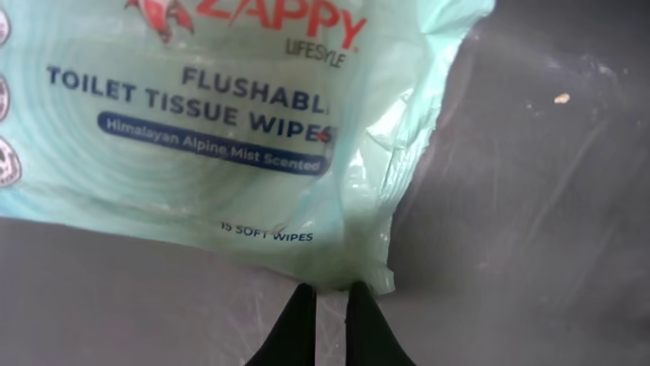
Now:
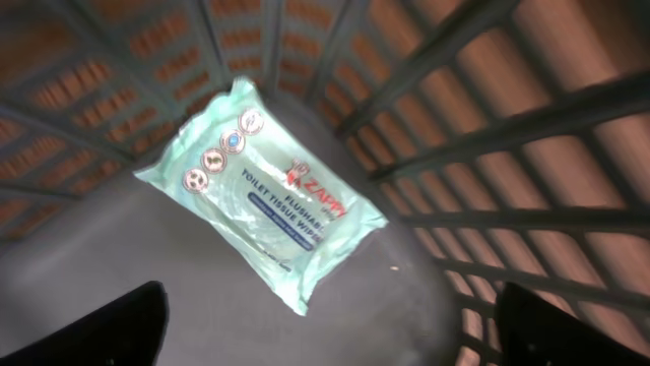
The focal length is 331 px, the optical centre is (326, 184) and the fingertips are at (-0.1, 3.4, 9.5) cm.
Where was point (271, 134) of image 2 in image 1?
out of view
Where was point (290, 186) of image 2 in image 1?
[172, 39]
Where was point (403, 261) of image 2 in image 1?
[576, 72]
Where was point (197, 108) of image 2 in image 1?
out of view
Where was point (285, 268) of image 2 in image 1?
[295, 238]
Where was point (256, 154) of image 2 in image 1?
[42, 10]
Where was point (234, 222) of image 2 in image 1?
[122, 201]
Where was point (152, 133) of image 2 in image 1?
out of view
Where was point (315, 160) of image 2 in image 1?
out of view
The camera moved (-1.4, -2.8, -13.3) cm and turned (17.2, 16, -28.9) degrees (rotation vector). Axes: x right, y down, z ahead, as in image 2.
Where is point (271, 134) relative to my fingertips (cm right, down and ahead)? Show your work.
Same point in image 1: out of view, so can't triangulate
Estimated depth ≈ 19.9 cm
Right of the camera = (x − centre x) × depth ÷ focal length = (271 − 326) × 19.9 ÷ 331 = -3.3 cm
Down from the camera = (y − centre y) × depth ÷ focal length = (134 − 184) × 19.9 ÷ 331 = -3.0 cm
Offset = (right, down, depth) − fingertips = (-3.3, -3.0, 19.9) − (-0.1, 3.4, 9.5) = (-3.2, -6.4, 10.4) cm
Would closing now pinch that exact spot? no
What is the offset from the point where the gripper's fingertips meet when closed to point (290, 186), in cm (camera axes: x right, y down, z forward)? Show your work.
Same point in image 1: (172, 39)
Lens distortion: small
Corrected for the turn = (172, 39) rotated by (-17.2, -16, 28.9) degrees = (146, 52)
Disparity in x = 146 − 290 = -144 px
Pixels from centre = 146 − 326 = -180 px
Depth = (focal length × move right − pixels from centre × move ahead) ÷ disparity = (331 × (-1.4) − (-180) × (-13.3)) ÷ (-144) = (-463.4 − 2394) ÷ (-144) = -2857.4 ÷ (-144) = 19.8 cm
Right of the camera = (x − centre x) × depth ÷ focal length = (290 − 326) × 19.8 ÷ 331 = -2.2 cm
Down from the camera = (y − centre y) × depth ÷ focal length = (186 − 184) × 19.8 ÷ 331 = 0.1 cm
Offset = (right, down, depth) − fingertips = (-2.2, 0.1, 19.8) − (-0.1, 3.4, 9.5) = (-2.1, -3.3, 10.3) cm
Would closing now pinch that exact spot? no
